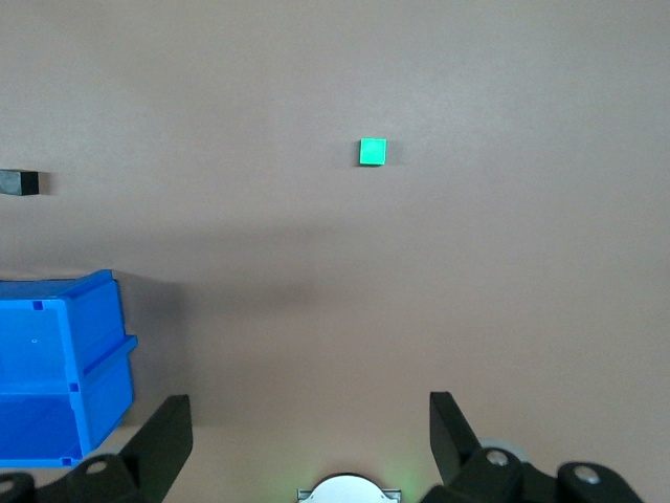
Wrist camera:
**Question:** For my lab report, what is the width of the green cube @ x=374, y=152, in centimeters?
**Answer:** I'd estimate 3.9 centimeters.

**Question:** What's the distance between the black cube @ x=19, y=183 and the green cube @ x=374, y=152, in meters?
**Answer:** Roughly 0.526 meters.

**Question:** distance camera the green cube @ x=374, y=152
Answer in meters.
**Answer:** Close to 0.577 meters.

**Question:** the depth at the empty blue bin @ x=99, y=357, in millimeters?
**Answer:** The empty blue bin @ x=99, y=357 sits about 600 millimeters away.

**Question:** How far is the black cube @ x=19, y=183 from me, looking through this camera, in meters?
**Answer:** 0.595 meters, roughly.

